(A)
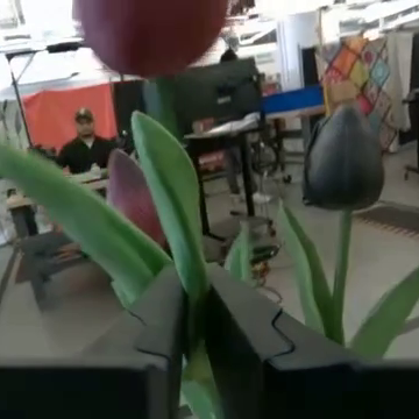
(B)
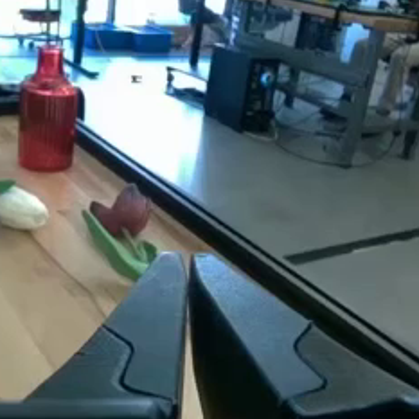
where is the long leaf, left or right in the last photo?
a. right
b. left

b

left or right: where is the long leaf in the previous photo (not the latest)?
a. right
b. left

a

